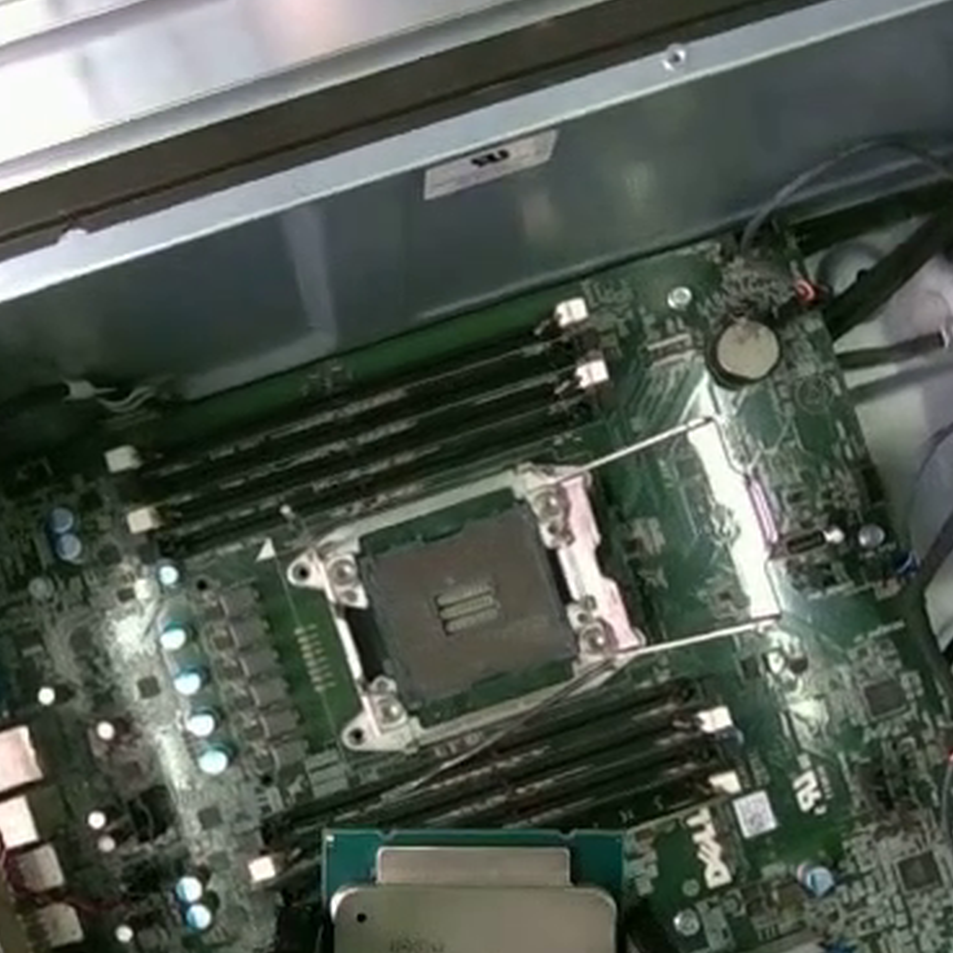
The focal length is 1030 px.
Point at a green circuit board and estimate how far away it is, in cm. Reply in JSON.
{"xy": [773, 780], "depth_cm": 33.5}
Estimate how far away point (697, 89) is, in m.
0.195
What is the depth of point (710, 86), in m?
0.196
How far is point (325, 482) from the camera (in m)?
0.332
